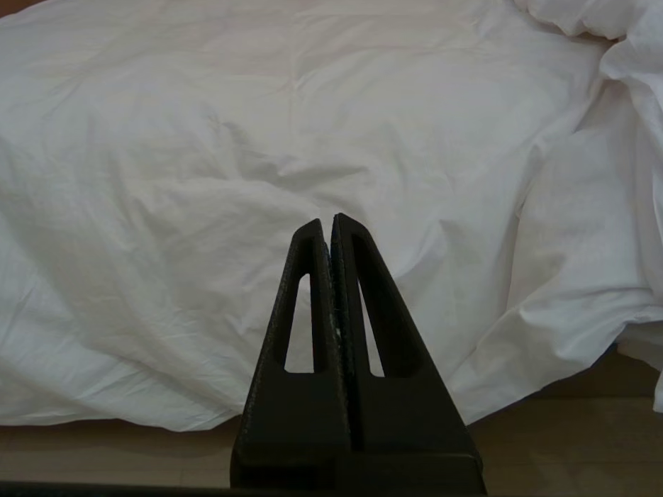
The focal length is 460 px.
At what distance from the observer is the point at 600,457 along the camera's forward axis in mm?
817

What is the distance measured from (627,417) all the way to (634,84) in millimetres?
680

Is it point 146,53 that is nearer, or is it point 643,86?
point 643,86

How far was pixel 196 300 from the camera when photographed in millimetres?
519

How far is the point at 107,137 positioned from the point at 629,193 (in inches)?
19.67

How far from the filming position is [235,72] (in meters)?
0.576

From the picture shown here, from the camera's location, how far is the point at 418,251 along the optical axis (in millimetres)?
491

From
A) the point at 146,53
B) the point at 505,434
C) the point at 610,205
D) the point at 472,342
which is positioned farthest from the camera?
the point at 505,434

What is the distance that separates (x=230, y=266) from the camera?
0.513 metres

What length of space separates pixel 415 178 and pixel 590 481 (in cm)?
62.7

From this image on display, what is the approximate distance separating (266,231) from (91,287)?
214 millimetres

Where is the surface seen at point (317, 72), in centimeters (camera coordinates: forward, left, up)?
(58.6, 1.9, 22.2)

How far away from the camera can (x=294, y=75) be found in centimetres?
58.4

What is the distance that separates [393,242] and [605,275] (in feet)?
0.635

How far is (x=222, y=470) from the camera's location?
2.349 feet

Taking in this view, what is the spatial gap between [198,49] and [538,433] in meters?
0.854

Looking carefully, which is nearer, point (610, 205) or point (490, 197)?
point (610, 205)

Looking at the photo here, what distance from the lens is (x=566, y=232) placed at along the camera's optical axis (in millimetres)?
407

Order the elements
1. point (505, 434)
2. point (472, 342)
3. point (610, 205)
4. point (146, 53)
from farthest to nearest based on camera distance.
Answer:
point (505, 434)
point (146, 53)
point (472, 342)
point (610, 205)

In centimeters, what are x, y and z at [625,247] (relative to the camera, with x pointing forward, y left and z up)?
(35.6, -21.3, 0.1)

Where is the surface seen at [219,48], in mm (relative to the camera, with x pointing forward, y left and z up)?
(673, 166, 296)

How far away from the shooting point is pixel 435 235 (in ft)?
1.617

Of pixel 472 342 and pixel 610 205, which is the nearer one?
pixel 610 205
